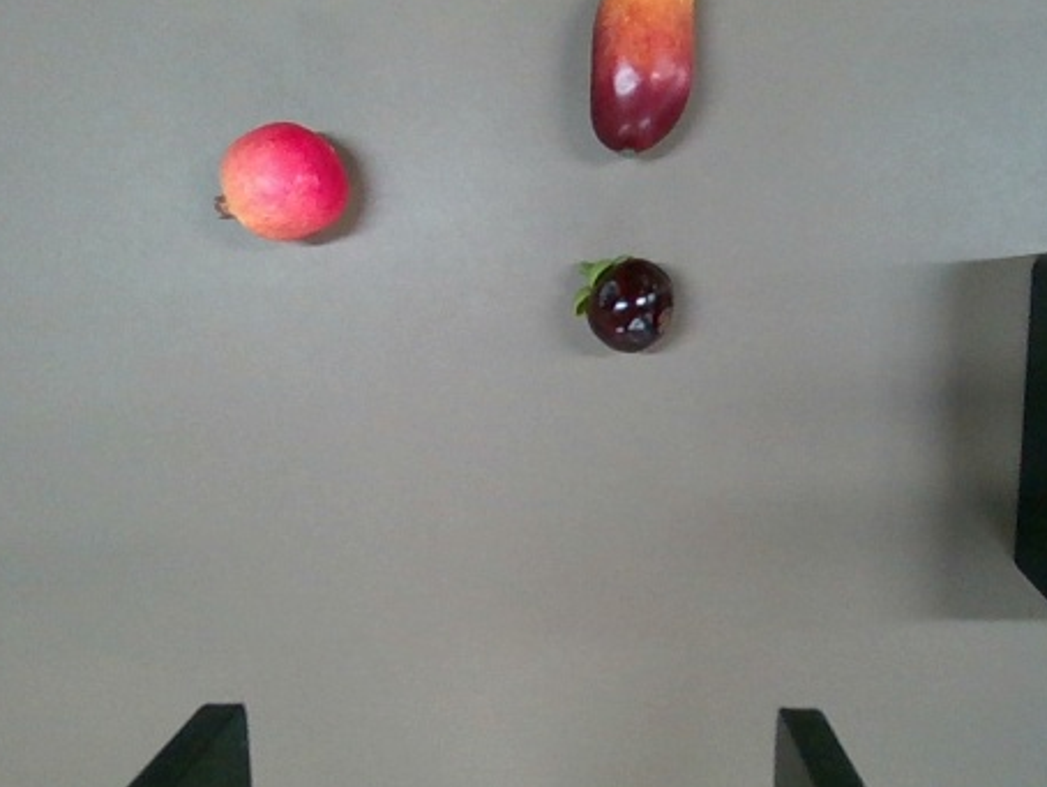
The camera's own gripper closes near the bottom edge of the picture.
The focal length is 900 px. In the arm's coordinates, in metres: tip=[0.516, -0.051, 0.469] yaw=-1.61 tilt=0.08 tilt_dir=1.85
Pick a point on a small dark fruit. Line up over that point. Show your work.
Small dark fruit: at (623, 301)
Where the gripper would land: (606, 427)
Offset right in the picture ≈ 0.014 m
Offset up in the picture ≈ 0.088 m
Picture right, in the arm's axes = (cos(yaw), sin(yaw)) = (cos(-1.61), sin(-1.61)) = (-0.039, -0.999)
Picture up, in the arm's axes = (-sin(yaw), cos(yaw)) = (0.999, -0.039)
Move = offset right × picture right + offset up × picture up = 0.014 × (-0.039, -0.999) + 0.088 × (0.999, -0.039) = (0.087, -0.017) m
New position = tip + move = (0.516, -0.051) + (0.087, -0.017) = (0.603, -0.068) m
Length of the move = √(0.087² + (-0.017)²) = 0.089 m
Lined up to begin with (within 0.02 m)? 0.089 ≥ 0.02, so no
